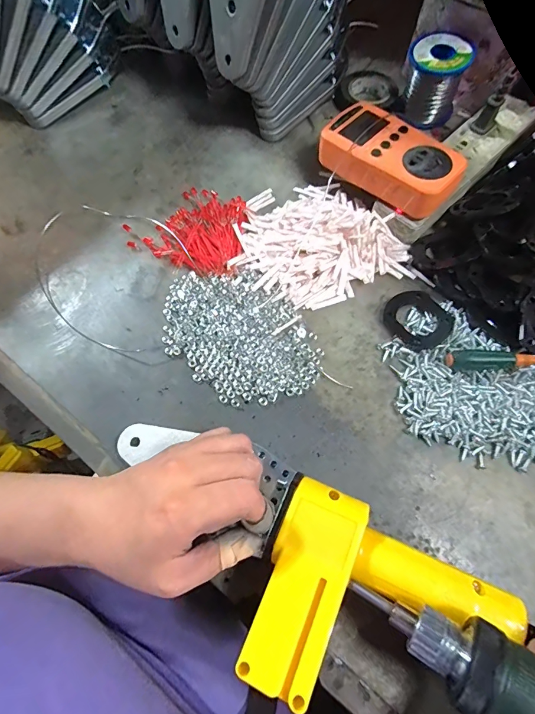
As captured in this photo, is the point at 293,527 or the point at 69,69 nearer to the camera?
the point at 293,527

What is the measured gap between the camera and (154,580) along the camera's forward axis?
0.708ft

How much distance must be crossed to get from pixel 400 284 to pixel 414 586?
0.808ft

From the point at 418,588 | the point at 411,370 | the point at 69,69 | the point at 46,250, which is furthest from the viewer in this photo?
the point at 69,69

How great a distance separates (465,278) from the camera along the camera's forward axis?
33.0 cm

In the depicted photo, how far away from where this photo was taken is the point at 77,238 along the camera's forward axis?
382 millimetres

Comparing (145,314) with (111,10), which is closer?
(145,314)

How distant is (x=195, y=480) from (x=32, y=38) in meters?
0.458

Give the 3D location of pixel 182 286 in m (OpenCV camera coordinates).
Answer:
(-0.080, -0.066, 0.355)

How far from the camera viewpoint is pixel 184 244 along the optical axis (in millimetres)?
367

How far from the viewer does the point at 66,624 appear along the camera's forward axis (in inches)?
8.11

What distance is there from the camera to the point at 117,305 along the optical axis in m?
0.354

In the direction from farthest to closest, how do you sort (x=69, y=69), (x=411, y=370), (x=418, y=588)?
(x=69, y=69)
(x=411, y=370)
(x=418, y=588)

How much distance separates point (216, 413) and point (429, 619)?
195 mm

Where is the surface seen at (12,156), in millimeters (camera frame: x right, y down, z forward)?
(-292, -229, 429)

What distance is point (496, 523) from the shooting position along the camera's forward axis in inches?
11.07

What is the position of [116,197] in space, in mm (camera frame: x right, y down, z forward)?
(-163, -171, 403)

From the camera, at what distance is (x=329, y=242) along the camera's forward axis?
355 mm

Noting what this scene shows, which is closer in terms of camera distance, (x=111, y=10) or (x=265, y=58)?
(x=265, y=58)

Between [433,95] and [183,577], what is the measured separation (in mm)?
522

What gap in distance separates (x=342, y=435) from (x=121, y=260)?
267mm

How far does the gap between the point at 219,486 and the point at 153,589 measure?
0.229 feet

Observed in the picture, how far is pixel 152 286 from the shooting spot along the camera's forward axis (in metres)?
0.362
